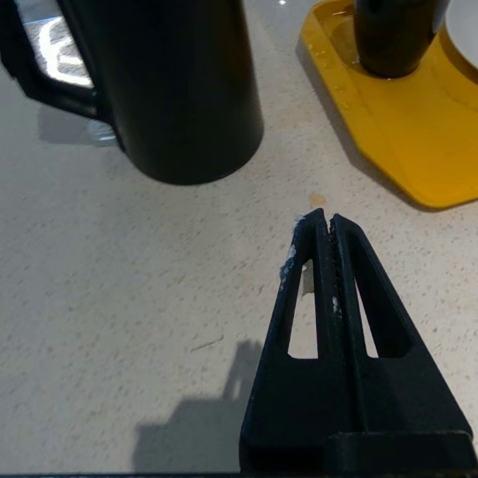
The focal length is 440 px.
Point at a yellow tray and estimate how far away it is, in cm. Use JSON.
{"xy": [465, 138], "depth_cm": 41.2}
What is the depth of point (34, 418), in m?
0.292
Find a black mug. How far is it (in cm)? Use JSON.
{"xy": [162, 47], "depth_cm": 27.4}
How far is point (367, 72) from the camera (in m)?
0.452
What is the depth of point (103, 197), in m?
0.381
